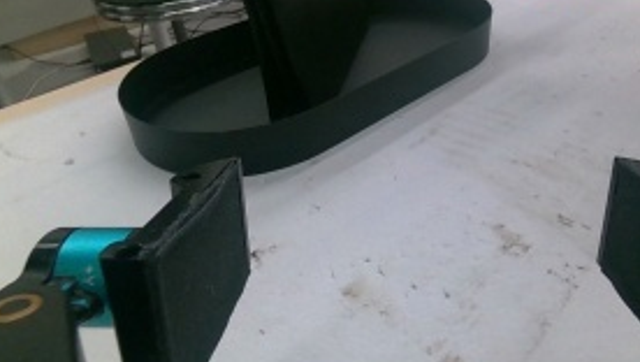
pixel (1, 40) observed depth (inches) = 64.2
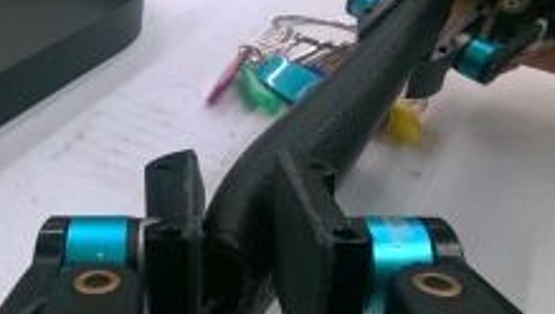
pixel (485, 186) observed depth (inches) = 12.2
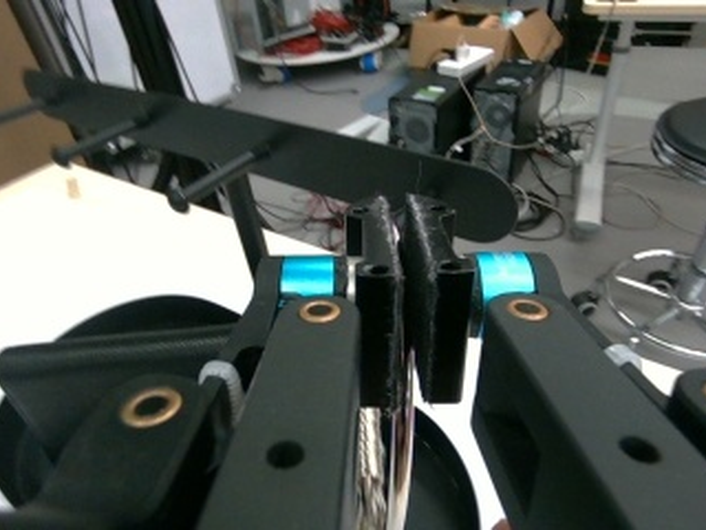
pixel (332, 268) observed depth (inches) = 3.7
